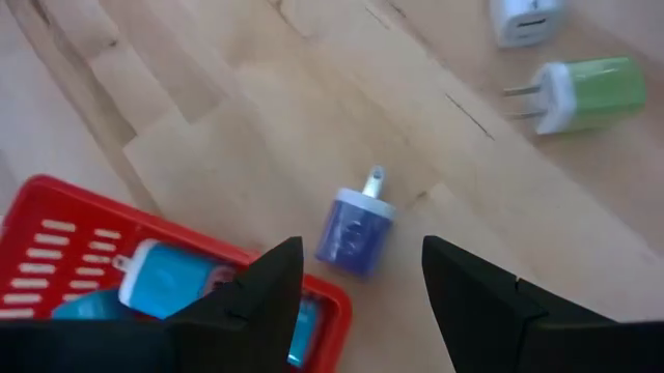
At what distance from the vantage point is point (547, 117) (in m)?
0.149

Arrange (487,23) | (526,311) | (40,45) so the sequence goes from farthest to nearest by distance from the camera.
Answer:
1. (40,45)
2. (487,23)
3. (526,311)

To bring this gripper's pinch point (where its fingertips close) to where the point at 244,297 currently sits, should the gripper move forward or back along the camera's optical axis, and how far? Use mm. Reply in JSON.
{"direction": "back", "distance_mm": 45}

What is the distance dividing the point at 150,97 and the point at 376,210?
0.543ft

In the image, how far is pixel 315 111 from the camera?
7.50 inches

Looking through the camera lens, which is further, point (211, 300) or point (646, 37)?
point (646, 37)

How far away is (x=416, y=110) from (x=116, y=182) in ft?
0.594

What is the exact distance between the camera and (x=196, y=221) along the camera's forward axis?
186 millimetres

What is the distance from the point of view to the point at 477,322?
0.073 m

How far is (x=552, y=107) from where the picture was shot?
0.475 feet

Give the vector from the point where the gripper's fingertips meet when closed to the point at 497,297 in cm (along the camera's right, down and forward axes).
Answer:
(2.2, 0.2, -4.4)

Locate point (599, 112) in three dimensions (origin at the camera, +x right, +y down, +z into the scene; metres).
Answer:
(0.111, -0.033, 0.140)

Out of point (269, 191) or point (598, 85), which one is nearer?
point (598, 85)

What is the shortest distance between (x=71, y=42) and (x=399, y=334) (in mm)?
288

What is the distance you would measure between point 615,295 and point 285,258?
150mm

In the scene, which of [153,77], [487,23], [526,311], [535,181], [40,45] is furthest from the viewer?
[40,45]

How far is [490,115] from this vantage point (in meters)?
0.172

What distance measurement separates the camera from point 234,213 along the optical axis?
0.602 ft

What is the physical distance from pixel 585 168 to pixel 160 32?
0.264 metres

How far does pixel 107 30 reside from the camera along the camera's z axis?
0.761 feet

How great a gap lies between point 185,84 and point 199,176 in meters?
0.064

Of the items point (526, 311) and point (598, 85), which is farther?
point (598, 85)

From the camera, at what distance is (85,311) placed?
6.00 inches

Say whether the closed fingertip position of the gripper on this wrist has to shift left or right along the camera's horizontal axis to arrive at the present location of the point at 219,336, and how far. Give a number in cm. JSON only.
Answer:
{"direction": "left", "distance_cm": 2.6}

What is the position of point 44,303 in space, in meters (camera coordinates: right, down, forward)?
(-0.139, 0.054, 0.159)

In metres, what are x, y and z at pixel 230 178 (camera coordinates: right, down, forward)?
(-0.059, -0.006, 0.190)

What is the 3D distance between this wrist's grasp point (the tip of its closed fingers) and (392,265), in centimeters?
6.0
